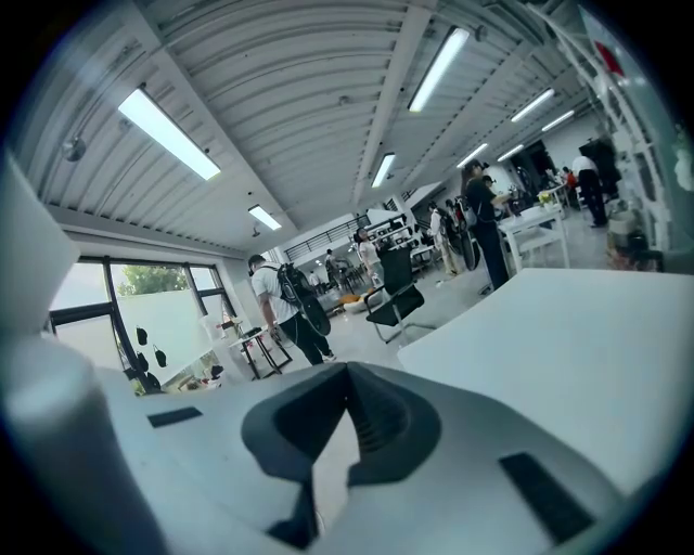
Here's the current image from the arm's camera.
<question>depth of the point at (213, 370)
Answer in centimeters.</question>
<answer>Somewhere near 206.2 centimeters.</answer>
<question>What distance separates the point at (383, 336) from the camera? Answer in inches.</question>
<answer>Depth: 82.7 inches.</answer>
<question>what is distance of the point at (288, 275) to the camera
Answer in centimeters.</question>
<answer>Somewhere near 163.3 centimeters.</answer>
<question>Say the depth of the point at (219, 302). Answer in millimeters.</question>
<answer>It's roughly 3136 millimeters from the lens.</answer>
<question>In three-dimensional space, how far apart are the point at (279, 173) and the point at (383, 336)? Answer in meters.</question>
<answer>Approximately 2.934 meters.</answer>
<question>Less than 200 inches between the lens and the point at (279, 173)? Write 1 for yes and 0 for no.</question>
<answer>1</answer>
